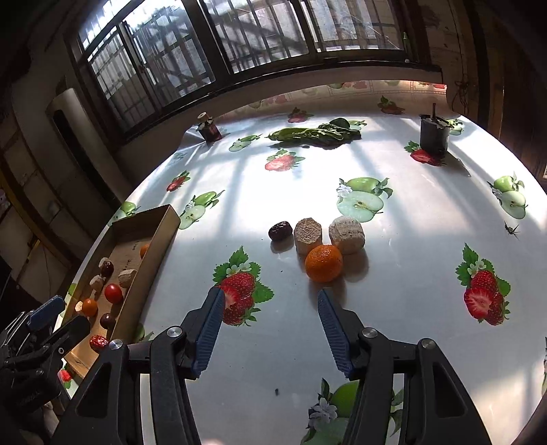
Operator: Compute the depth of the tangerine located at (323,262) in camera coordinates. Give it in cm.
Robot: 17.2
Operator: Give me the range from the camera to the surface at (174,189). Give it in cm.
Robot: 44.5
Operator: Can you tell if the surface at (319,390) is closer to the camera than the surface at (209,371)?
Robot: Yep.
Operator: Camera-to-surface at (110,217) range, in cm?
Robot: 165.2
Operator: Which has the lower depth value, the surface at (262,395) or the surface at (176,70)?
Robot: surface at (262,395)
